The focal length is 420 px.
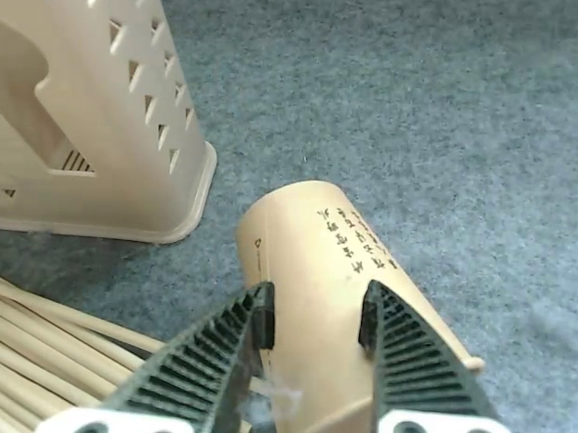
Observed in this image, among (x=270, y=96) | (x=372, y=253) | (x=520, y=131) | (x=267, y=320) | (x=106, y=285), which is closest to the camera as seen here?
(x=267, y=320)

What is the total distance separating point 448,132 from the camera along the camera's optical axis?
25.3 cm

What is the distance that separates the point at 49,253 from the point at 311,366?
172mm

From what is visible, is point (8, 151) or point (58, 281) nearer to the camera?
point (8, 151)

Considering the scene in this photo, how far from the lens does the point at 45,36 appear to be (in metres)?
0.122

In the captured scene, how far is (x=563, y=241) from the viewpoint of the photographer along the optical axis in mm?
209

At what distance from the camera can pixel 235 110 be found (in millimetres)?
275

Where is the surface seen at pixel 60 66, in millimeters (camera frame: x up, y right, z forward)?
(46, -70, 130)

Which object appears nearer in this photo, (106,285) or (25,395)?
(25,395)

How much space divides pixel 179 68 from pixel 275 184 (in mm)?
80

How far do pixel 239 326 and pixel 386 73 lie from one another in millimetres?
232

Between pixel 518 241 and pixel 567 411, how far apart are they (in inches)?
3.15

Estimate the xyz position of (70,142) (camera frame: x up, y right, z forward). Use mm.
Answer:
(31, -91, 176)

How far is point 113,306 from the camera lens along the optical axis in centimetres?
20.7

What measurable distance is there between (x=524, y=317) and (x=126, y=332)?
7.19 inches

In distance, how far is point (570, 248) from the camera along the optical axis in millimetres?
206

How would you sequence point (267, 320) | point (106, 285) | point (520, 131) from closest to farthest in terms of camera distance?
point (267, 320) < point (106, 285) < point (520, 131)

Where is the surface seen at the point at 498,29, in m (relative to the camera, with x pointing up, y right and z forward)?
(0.138, 0.154, 0.303)

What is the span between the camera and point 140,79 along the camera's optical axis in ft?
0.523

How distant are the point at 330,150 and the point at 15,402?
198 mm

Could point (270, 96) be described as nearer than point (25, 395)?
No

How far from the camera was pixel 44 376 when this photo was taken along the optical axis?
183 mm

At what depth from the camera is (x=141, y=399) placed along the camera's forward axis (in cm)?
8.0
